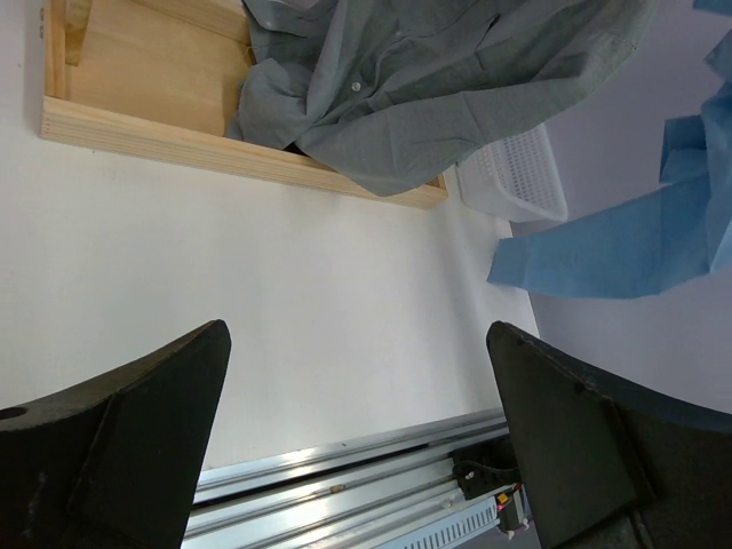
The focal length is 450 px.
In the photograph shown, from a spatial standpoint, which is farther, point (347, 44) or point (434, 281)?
point (434, 281)

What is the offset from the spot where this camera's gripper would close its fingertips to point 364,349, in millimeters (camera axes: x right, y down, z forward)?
(-3, 78, 464)

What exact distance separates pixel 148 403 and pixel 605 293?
688mm

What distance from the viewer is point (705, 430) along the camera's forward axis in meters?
0.060

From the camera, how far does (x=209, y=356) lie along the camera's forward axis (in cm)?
13.0

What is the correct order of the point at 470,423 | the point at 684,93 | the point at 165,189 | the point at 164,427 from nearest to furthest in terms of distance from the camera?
1. the point at 164,427
2. the point at 165,189
3. the point at 470,423
4. the point at 684,93

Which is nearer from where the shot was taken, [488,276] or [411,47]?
[411,47]

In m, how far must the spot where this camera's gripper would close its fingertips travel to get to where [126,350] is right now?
0.369

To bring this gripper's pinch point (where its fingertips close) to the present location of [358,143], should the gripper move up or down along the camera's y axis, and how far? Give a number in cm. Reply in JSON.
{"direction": "up", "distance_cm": 17.8}

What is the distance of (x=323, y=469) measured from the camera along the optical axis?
52.0 cm

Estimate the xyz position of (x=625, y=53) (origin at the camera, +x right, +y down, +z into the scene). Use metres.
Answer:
(0.195, -0.171, 0.334)

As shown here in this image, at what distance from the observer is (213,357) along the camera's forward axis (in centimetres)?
13.4

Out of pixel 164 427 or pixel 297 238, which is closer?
pixel 164 427

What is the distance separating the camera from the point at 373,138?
510mm

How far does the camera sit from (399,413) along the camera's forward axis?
0.617 m

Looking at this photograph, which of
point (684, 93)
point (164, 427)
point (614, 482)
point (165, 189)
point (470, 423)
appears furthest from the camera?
point (684, 93)

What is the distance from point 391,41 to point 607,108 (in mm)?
586

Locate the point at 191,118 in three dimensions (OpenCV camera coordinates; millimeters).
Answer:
(-220, -201, 554)

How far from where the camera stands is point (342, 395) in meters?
0.569

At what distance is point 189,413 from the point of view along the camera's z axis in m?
0.115

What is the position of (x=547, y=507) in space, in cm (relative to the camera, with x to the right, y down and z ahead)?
(4.3, 5.4, 10.5)

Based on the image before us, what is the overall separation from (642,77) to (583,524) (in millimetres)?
1015

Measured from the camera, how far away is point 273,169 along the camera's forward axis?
57.8 centimetres

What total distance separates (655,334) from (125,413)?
93.8 cm

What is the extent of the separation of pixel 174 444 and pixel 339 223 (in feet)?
1.854

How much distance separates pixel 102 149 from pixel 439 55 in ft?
1.286

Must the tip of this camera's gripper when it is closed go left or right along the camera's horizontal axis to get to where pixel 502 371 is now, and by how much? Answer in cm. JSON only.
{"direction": "right", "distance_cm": 4.4}
